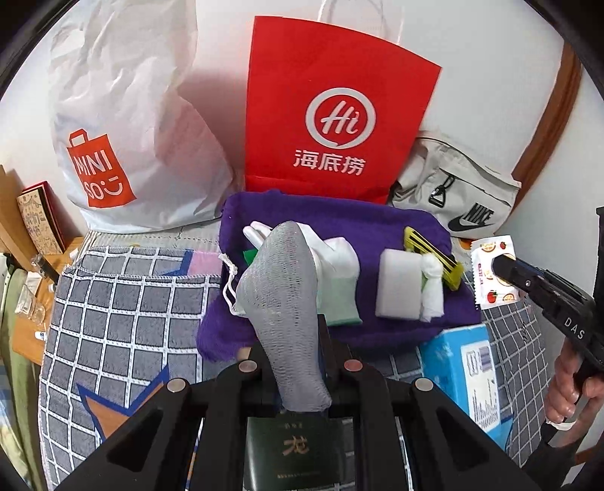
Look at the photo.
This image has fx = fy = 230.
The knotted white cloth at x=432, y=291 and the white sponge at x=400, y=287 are 5.2 centimetres apart.
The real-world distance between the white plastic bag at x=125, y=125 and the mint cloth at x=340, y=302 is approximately 28.5 centimetres.
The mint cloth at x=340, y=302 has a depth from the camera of 25.4 centimetres.
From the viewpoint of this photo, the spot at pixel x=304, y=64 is 18.0 centimetres away.
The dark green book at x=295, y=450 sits 12.7 centimetres from the camera.
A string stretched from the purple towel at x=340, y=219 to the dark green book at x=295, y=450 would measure 30.0 centimetres.
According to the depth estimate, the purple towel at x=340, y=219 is 34.2 centimetres from the camera.
